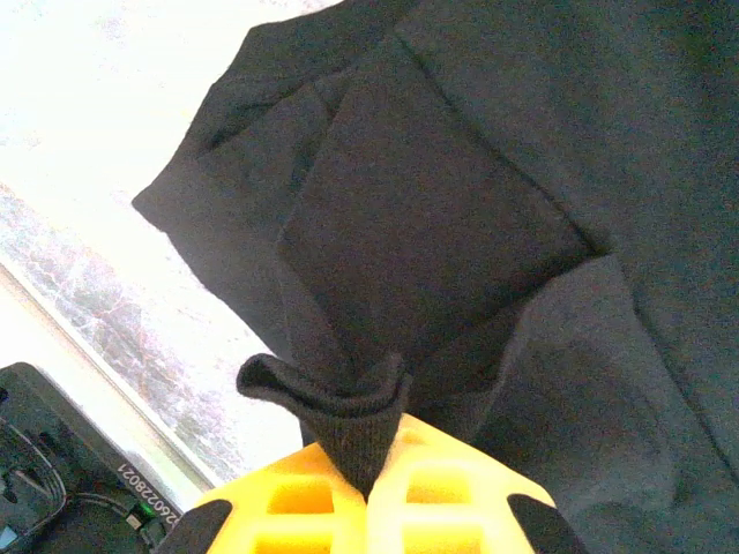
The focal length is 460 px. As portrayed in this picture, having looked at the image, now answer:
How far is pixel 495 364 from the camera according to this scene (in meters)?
0.167

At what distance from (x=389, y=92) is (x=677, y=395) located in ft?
0.506

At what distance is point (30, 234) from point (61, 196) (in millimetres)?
26

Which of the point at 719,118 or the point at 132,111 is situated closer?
the point at 719,118

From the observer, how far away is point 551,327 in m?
0.164

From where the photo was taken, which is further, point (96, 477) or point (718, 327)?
point (96, 477)

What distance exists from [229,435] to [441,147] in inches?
6.51

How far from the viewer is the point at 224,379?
0.216 m

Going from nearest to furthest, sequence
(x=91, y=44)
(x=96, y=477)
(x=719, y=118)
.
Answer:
(x=719, y=118) < (x=91, y=44) < (x=96, y=477)

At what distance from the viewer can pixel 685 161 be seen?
15.2 centimetres

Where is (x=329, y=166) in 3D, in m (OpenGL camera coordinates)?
(-0.013, 0.044, -0.178)

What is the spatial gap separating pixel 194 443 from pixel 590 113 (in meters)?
0.224

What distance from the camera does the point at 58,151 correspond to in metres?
0.208

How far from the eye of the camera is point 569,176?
15.9cm

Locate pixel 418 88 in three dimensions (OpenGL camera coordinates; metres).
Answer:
(0.020, 0.071, -0.170)

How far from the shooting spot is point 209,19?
0.191 meters

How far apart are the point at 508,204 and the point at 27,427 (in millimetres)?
247

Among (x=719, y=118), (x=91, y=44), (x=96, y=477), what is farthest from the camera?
(x=96, y=477)

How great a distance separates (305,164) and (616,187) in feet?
0.379

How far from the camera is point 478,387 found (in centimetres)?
16.8

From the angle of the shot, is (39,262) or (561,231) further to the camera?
(39,262)

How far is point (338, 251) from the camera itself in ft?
0.590

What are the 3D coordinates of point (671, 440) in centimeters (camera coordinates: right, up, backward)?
(11.5, -6.1, -16.9)
